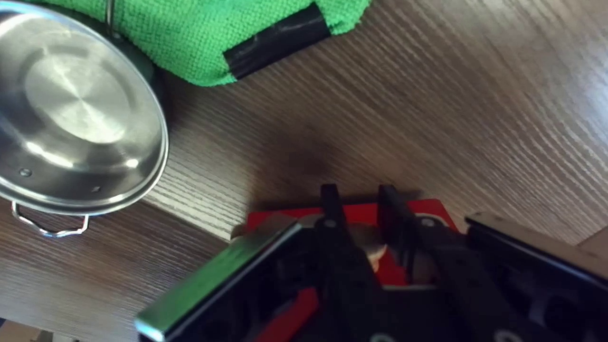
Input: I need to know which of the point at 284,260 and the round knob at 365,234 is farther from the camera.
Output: the round knob at 365,234
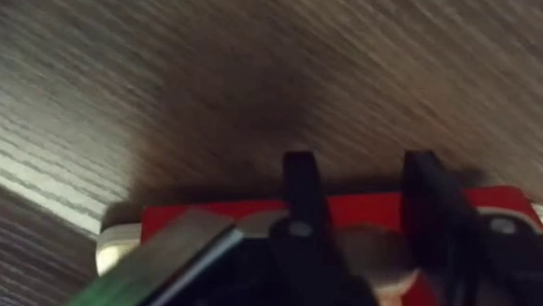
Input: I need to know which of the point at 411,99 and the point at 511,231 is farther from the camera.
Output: the point at 411,99
